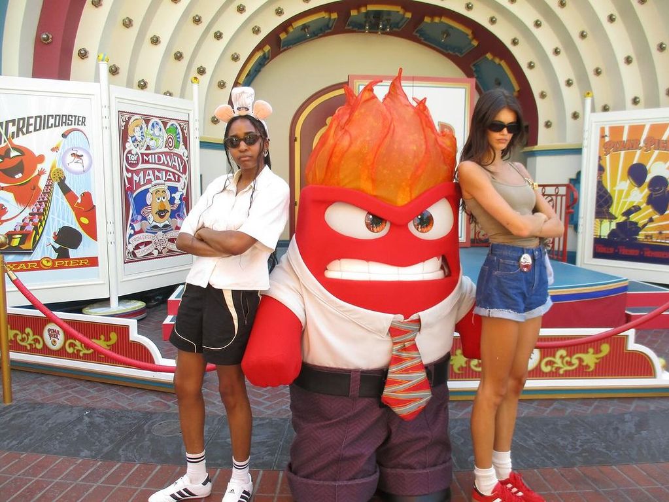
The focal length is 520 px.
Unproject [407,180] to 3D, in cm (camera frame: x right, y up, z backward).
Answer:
(28, 27, -202)

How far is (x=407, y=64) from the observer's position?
8374 millimetres

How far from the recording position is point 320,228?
2076mm

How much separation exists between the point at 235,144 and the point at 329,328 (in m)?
0.82

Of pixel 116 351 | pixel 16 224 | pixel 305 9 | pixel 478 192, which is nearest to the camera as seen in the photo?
pixel 478 192

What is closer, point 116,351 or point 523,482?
point 523,482

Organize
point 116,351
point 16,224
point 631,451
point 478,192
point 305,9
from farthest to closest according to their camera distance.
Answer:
point 305,9 > point 16,224 > point 116,351 > point 631,451 > point 478,192

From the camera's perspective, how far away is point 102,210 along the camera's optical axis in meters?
5.02

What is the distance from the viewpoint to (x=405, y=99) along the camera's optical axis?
2.16 m

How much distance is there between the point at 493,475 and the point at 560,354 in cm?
146

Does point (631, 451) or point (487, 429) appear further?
point (631, 451)

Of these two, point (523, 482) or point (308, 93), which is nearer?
point (523, 482)

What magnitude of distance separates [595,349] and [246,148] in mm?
2631

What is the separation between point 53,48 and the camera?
5291 mm

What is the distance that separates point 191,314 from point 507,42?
6967 mm

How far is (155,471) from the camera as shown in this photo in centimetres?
257

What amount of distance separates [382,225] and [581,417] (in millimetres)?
2118

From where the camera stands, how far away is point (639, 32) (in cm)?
692

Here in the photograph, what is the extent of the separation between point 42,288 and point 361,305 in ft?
12.7

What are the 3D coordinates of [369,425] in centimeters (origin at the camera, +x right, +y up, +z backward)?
(14, -70, -209)

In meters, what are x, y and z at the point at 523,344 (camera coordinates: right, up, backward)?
(0.77, -0.38, -2.12)

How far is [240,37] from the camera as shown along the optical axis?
23.6 ft

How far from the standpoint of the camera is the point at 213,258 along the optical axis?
205 centimetres
